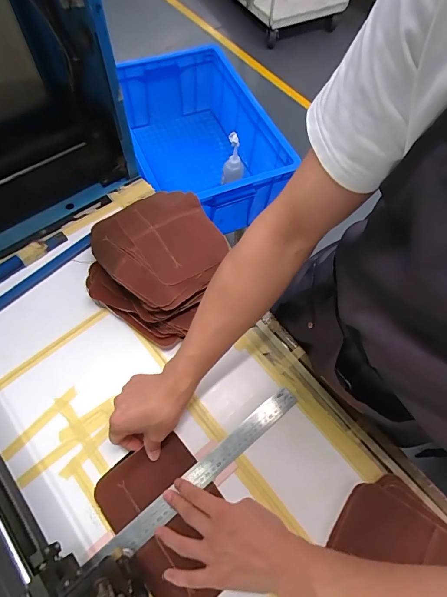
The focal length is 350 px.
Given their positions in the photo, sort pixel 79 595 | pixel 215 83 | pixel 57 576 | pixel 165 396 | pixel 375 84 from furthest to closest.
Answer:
pixel 215 83 > pixel 165 396 > pixel 57 576 > pixel 79 595 > pixel 375 84

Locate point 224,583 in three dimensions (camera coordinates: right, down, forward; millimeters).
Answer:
(1, 312, 381)

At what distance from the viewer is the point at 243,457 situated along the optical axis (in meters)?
0.490

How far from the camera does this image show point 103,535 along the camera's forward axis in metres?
0.441

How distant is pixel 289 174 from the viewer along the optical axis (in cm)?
82.2

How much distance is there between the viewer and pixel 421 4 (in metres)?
0.200

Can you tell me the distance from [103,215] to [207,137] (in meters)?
0.595

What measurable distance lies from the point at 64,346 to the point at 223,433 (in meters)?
0.276

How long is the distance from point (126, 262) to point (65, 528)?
0.356m

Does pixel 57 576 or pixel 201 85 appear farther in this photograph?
pixel 201 85

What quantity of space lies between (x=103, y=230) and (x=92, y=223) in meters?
0.065

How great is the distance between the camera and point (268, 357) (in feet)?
1.817

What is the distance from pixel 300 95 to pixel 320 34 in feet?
1.102

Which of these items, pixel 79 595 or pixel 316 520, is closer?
pixel 79 595

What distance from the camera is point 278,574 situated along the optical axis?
35.8 cm

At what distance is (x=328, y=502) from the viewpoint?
1.548 feet

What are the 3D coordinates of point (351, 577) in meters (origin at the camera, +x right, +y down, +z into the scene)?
(0.118, 0.255, 0.319)

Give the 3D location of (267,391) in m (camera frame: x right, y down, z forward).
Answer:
(0.067, 0.142, 0.532)

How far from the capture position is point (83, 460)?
0.475m

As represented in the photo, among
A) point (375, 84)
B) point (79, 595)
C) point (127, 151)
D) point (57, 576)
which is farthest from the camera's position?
point (127, 151)

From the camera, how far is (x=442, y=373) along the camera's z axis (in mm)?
289

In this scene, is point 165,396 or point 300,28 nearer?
point 165,396

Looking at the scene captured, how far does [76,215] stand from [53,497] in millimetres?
458
